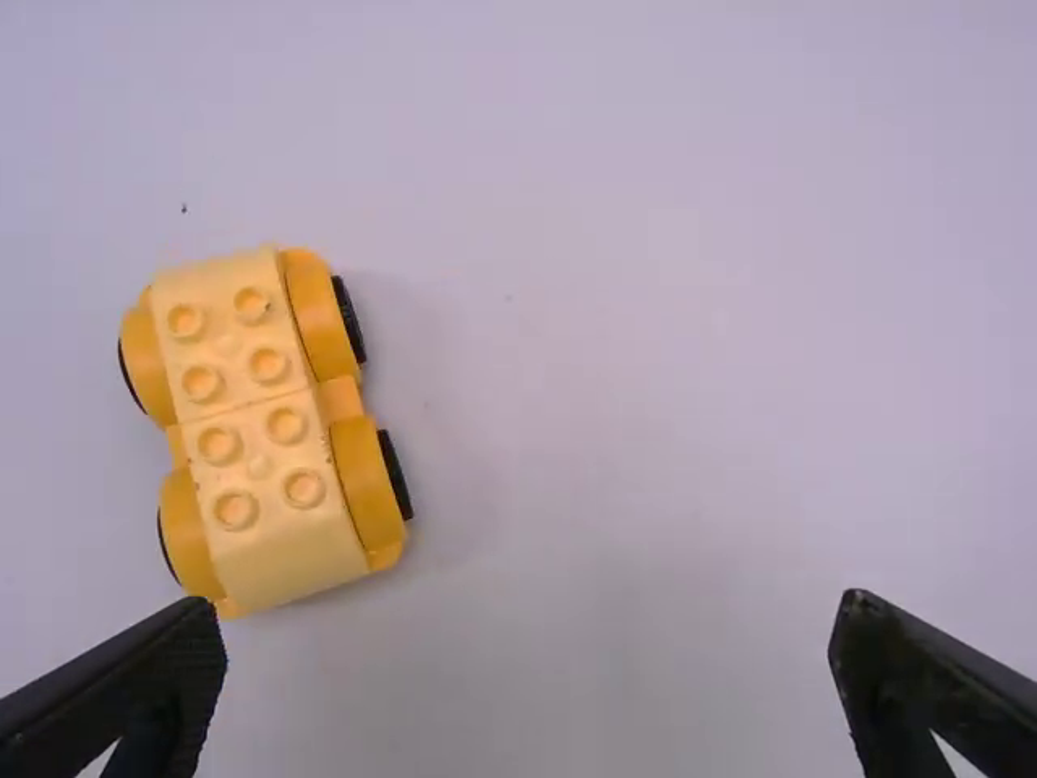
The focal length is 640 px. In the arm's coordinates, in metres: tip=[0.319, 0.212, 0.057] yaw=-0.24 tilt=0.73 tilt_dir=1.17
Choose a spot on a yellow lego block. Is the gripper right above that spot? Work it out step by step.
Yellow lego block: at (285, 503)
Where the gripper would land: (481, 601)
Gap right in the picture ≈ -0.049 m
Gap up in the picture ≈ 0.024 m
Picture right, in the arm's axes = (cos(yaw), sin(yaw)) = (cos(-0.24), sin(-0.24)) = (0.971, -0.238)
Picture up, in the arm's axes = (-sin(yaw), cos(yaw)) = (0.238, 0.971)
Move = gap right × picture right + gap up × picture up = -0.049 × (0.971, -0.238) + 0.024 × (0.238, 0.971) = (-0.042, 0.035) m
Target = tip + move = (0.319, 0.212) + (-0.042, 0.035) = (0.277, 0.247) m
Distance to move = √((-0.042)² + 0.035²) = 0.055 m
Lined up (within 0.02 m)? 0.055 ≥ 0.02, so no
